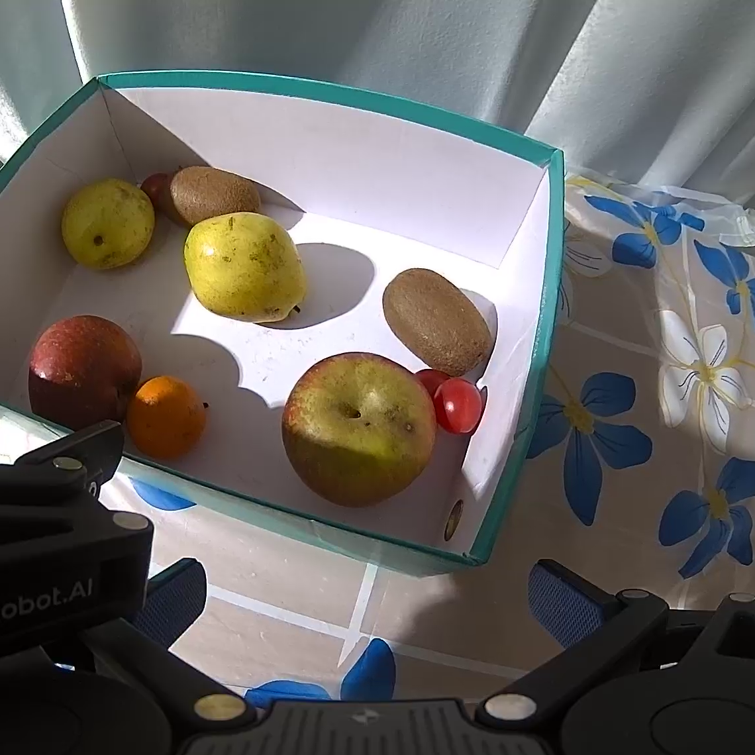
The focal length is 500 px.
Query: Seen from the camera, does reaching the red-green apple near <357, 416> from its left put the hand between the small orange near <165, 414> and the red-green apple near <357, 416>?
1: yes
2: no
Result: 1
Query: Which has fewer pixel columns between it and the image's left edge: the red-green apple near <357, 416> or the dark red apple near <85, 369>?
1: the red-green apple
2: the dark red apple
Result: 2
